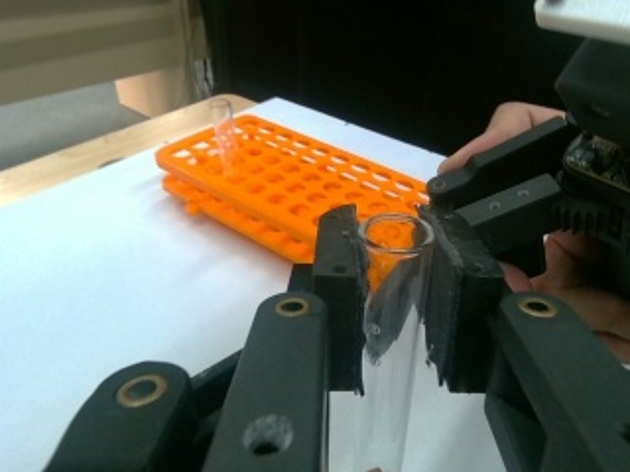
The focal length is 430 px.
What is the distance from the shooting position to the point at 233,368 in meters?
0.075

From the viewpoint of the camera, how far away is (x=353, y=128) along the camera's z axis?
0.553 metres

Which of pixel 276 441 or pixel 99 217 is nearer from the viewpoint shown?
pixel 276 441

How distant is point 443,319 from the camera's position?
8.4 cm

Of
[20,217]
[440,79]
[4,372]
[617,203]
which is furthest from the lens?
[440,79]

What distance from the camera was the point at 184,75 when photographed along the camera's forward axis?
1.769m

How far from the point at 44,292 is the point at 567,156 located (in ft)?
1.112

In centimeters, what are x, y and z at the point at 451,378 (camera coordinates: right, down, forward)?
(2.8, 2.9, 8.5)

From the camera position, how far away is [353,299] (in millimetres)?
81

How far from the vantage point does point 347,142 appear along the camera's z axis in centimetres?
52.1

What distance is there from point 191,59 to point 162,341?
1668mm

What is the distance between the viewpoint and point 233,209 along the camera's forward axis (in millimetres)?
373

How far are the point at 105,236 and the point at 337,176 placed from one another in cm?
20.2

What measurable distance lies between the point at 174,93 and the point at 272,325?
77.78 inches

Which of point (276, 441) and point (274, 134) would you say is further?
point (274, 134)

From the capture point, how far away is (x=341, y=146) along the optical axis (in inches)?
20.13

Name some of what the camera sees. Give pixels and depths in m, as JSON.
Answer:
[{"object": "test tube", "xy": [390, 295], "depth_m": 0.089}]

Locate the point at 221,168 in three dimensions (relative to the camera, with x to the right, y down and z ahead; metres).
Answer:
(-0.080, -0.059, 0.376)
